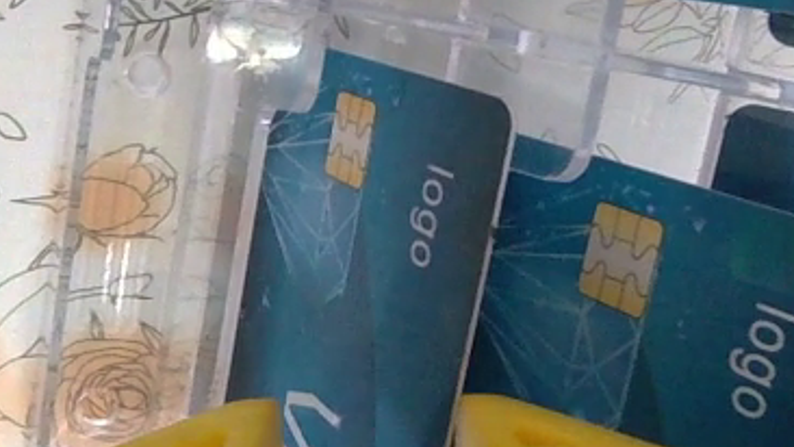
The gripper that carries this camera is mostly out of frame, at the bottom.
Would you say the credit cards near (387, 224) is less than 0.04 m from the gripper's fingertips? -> yes
